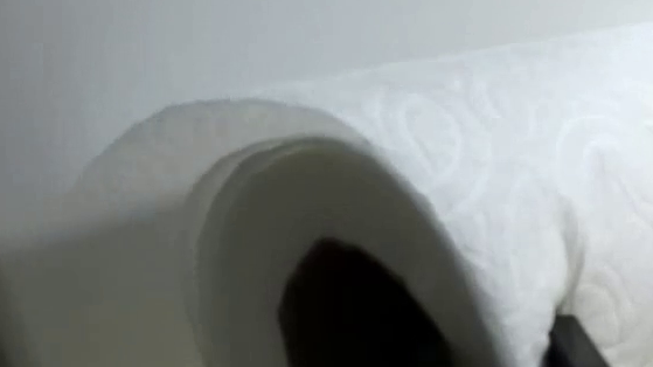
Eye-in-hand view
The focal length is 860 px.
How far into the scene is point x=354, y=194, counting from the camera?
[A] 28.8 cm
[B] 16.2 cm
B
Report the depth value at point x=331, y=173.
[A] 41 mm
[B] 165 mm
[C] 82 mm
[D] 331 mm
B
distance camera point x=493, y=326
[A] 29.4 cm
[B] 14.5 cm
B
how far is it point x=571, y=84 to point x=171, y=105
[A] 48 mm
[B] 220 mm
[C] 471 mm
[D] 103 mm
D
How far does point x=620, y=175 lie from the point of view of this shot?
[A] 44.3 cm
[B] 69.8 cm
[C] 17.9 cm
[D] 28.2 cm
C
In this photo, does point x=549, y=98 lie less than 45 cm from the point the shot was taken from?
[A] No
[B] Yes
B
